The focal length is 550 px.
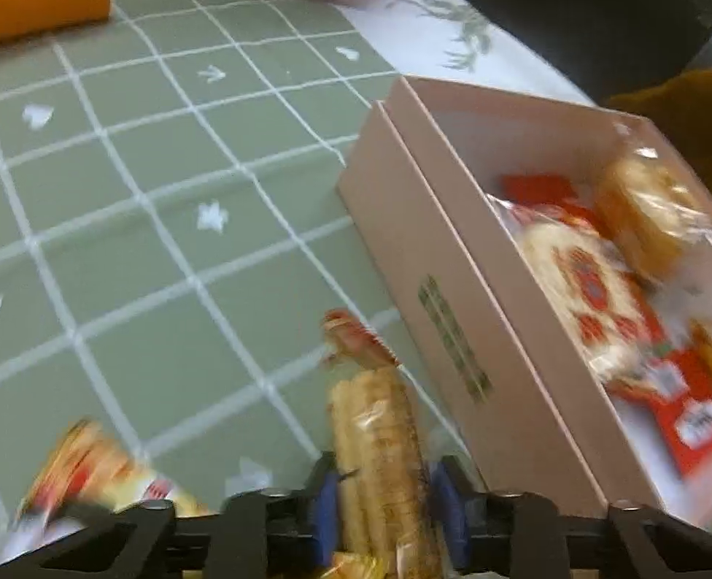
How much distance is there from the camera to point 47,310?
171 mm

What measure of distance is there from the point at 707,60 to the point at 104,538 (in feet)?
6.925

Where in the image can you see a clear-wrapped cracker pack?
(380,438)

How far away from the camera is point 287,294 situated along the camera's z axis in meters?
0.211

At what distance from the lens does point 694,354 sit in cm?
27.5

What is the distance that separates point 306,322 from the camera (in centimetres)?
20.7

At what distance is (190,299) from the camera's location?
0.195 m

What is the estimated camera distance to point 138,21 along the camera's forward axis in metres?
0.286

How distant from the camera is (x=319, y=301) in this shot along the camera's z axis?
21.4cm

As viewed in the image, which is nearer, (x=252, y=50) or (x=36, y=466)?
(x=36, y=466)

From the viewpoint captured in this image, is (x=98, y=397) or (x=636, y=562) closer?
(x=636, y=562)

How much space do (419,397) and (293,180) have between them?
115 millimetres

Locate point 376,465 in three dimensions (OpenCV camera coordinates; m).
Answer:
(0.005, 0.043, 0.131)

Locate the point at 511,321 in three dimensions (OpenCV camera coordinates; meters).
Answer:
(0.050, 0.010, 0.170)

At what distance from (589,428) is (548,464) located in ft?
0.070

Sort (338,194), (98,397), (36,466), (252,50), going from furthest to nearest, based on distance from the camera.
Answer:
1. (252,50)
2. (338,194)
3. (98,397)
4. (36,466)

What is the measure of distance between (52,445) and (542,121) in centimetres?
26.3

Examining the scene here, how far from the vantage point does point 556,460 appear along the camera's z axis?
15.7 centimetres
